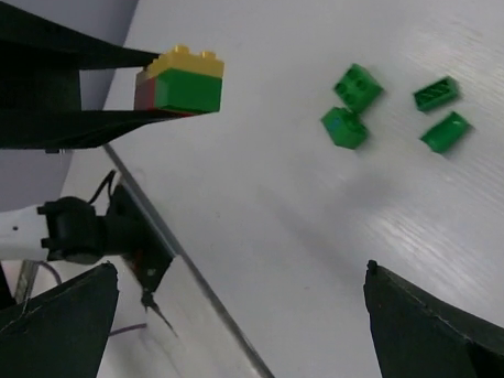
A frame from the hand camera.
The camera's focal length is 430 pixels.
To touch the square green lego @ (358, 88), would the camera have to travel farther than the green four-stud lego brick @ (182, 89) is from it?
=> yes
Using only one horizontal arrow key, which one, left or right, walks a crosshair from the thin green lego @ (442, 92) onto the square green lego @ (358, 88)?
=> left
With +z pointing forward from the camera, does the green four-stud lego brick @ (182, 89) have the lesser z coordinate compared with the square green lego @ (358, 88)?
=> yes
If this photo were mirrored horizontally, on which side of the gripper would the square green lego @ (358, 88) appear, left or right?
=> left
